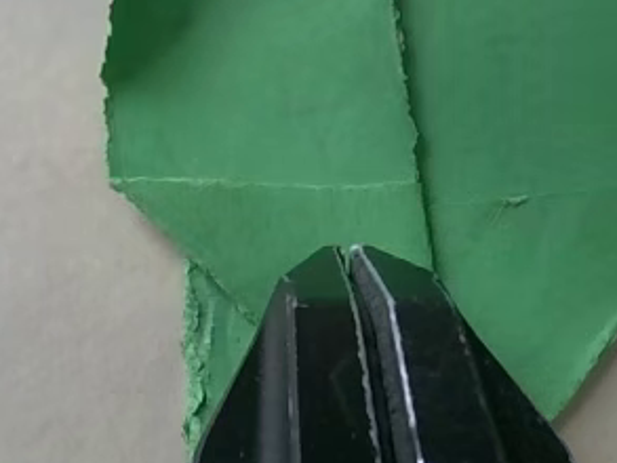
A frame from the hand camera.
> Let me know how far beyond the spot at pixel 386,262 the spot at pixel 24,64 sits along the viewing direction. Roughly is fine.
25 millimetres
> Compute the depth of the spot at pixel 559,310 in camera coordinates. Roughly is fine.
104 millimetres
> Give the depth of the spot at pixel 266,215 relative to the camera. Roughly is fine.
108 millimetres
